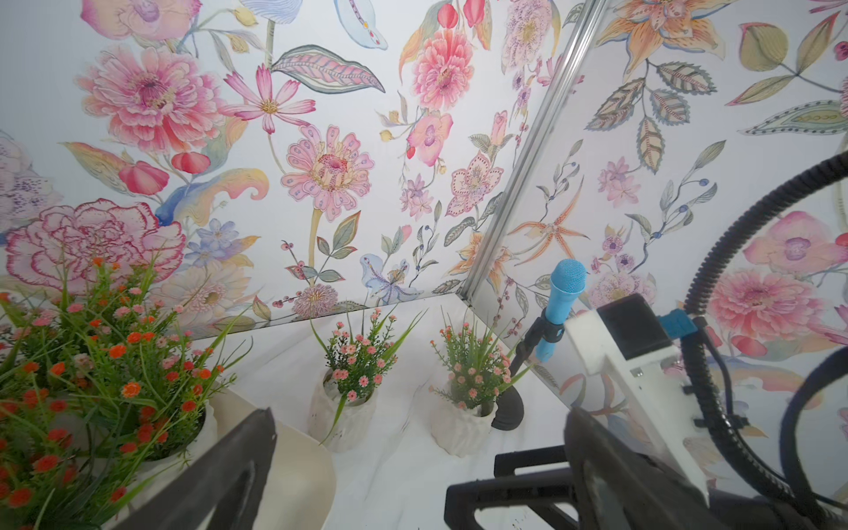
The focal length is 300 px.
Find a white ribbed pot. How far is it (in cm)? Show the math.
Location: (349, 433)
Opposite edges: (311, 402), (367, 426)
Span in pixels = √((367 - 311)² + (426 - 402)²) = 61 px
Actual span ≈ 8.3 cm
Depth = focal length × actual span / span in pixels = 300 × 8.3 / 61 = 40.8 cm
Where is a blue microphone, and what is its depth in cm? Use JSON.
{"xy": [569, 273], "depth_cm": 42.8}
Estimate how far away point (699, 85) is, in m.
0.503
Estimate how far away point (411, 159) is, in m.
0.563
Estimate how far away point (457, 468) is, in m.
0.447
